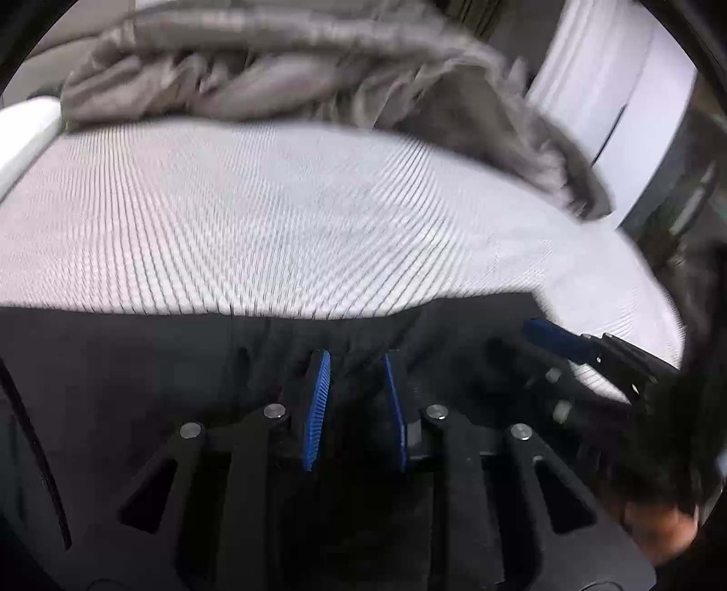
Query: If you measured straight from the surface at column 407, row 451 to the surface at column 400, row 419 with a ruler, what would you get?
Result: 1.1 cm
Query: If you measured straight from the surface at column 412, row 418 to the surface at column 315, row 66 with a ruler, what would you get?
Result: 51.0 cm
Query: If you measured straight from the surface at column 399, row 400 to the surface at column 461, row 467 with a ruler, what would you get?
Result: 3.3 cm
